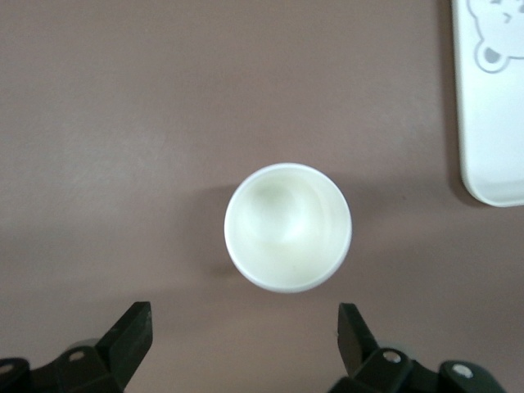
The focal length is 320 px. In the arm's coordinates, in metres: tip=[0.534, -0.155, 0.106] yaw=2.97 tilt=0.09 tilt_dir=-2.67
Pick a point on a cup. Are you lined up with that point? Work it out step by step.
Cup: at (288, 220)
Spot straight below the gripper: (243, 267)
Error right in the image ≈ 0.039 m
Error up in the image ≈ 0.040 m
Image right, in the arm's axes = (cos(yaw), sin(yaw)) = (cos(2.97), sin(2.97)) = (-0.985, 0.171)
Image up, in the arm's axes = (-sin(yaw), cos(yaw)) = (-0.171, -0.985)
Move = error right · image right + error up · image up = 0.039 · (-0.985, 0.171) + 0.040 · (-0.171, -0.985) = (-0.045, -0.033) m
New position = tip + move = (0.534, -0.155) + (-0.045, -0.033) = (0.489, -0.188) m
Length of the move = √((-0.045)² + (-0.033)²) = 0.056 m
Lined up (within 0.02 m)? 0.056 ≥ 0.02, so no
